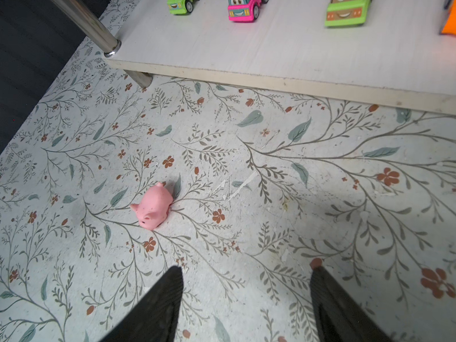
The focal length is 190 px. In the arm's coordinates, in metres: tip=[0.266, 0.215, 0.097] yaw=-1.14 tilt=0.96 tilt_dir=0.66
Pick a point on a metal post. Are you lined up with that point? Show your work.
Metal post: at (100, 36)
Spot straight below the gripper: (276, 272)
Error right in the image ≈ -0.201 m
Error up in the image ≈ 0.267 m
Image right, in the arm's axes = (cos(yaw), sin(yaw)) = (cos(-1.14), sin(-1.14)) = (0.418, -0.909)
Image up, in the arm's axes = (-sin(yaw), cos(yaw)) = (0.909, 0.418)
Move = error right * image right + error up * image up = -0.201 * (0.418, -0.909) + 0.267 * (0.909, 0.418) = (0.159, 0.294) m
New position = tip + move = (0.266, 0.215) + (0.159, 0.294) = (0.425, 0.509) m
Length of the move = sqrt(0.159^2 + 0.294^2) = 0.334 m
Lined up (within 0.02 m)? 0.334 >= 0.02, so no
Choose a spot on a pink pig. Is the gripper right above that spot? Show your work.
Pink pig: at (152, 210)
Spot straight below the gripper: (276, 272)
Error right in the image ≈ -0.126 m
Error up in the image ≈ 0.057 m
Image right, in the arm's axes = (cos(yaw), sin(yaw)) = (cos(-1.14), sin(-1.14)) = (0.418, -0.909)
Image up, in the arm's axes = (-sin(yaw), cos(yaw)) = (0.909, 0.418)
Move = error right * image right + error up * image up = -0.126 * (0.418, -0.909) + 0.057 * (0.909, 0.418) = (-0.001, 0.138) m
New position = tip + move = (0.266, 0.215) + (-0.001, 0.138) = (0.265, 0.353) m
Length of the move = sqrt((-0.001)^2 + 0.138^2) = 0.138 m
Lined up (within 0.02 m)? 0.138 >= 0.02, so no
